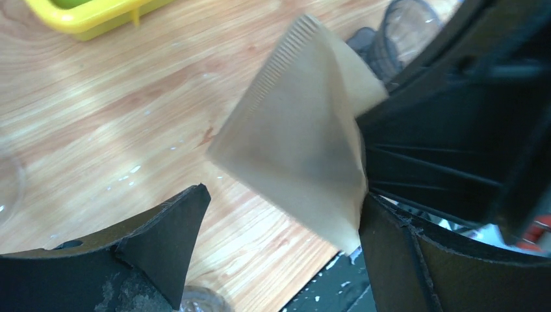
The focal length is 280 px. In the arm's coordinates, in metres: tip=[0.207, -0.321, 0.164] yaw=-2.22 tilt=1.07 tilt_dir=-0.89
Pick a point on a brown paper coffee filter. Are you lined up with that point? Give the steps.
Brown paper coffee filter: at (286, 145)
Going straight down, the gripper lands at: (278, 191)
Gap right in the image: about -0.008 m, ignoring height (the point only appears right of the landing spot because of the viewpoint)
Gap up in the image: about 0.020 m
Image right, in the arm's axes = (cos(yaw), sin(yaw)) = (cos(-2.22), sin(-2.22)) = (-0.605, -0.797)
Image up, in the arm's axes = (-sin(yaw), cos(yaw)) = (0.797, -0.605)
Move = gap right * image right + gap up * image up = -0.008 * (-0.605, -0.797) + 0.020 * (0.797, -0.605) = (0.021, -0.006) m
Goal = tip + move = (0.207, -0.321) + (0.021, -0.006) = (0.228, -0.327) m
Distance to move = sqrt(0.021^2 + (-0.006)^2) = 0.022 m
Lined up (within 0.02 m)? 0.022 >= 0.02, so no
